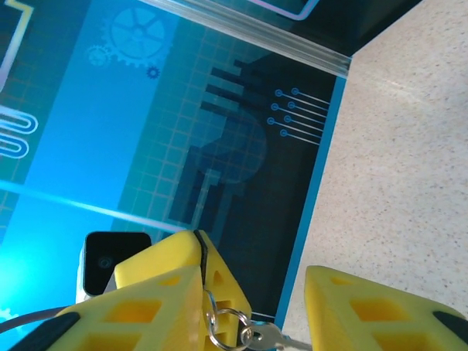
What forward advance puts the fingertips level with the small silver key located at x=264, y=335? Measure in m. approx. 0.016 m
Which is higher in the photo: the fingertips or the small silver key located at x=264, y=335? the fingertips
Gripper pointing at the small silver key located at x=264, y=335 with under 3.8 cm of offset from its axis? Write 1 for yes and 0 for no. 0
